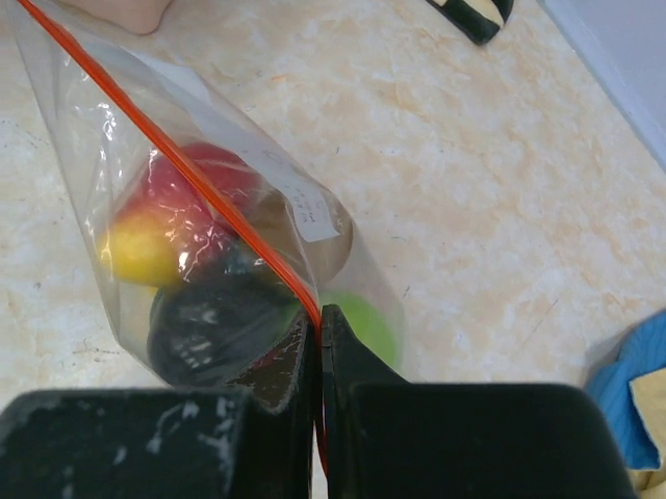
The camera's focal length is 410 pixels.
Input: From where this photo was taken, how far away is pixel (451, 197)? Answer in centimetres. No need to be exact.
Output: Pixel (451, 197) sits about 41 centimetres away.
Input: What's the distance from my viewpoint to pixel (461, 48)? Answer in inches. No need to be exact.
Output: I'd say 18 inches.
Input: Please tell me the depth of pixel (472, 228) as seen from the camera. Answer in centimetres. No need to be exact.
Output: Approximately 41 centimetres.
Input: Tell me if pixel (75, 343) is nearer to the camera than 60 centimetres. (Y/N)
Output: Y.
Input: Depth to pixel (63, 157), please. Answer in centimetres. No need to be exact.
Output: About 33 centimetres from the camera.
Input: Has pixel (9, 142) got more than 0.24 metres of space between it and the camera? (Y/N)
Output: Y.
